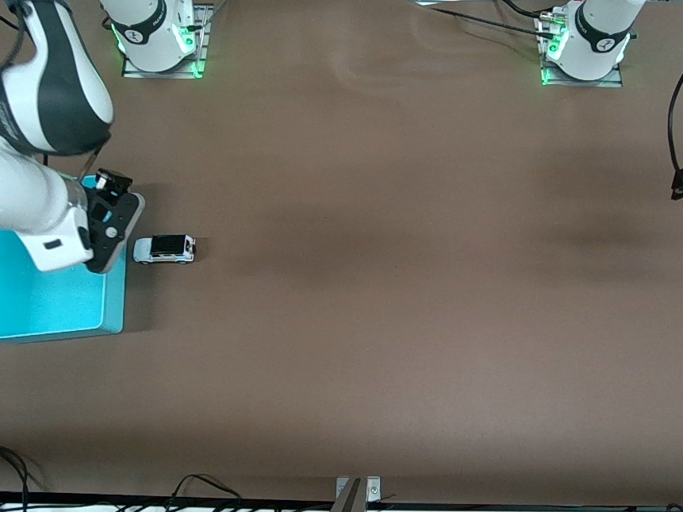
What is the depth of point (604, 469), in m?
0.973
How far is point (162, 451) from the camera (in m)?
0.981
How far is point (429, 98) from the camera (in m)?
1.226
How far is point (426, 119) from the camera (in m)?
1.211
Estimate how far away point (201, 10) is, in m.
1.311
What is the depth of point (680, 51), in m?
1.278
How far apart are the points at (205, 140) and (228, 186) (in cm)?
12.7
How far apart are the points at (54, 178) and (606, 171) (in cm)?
107.1
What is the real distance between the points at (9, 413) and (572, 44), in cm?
142.3
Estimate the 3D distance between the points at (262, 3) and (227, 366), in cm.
91.0
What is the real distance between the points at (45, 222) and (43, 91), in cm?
16.0
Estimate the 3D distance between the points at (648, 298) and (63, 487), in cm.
120.4
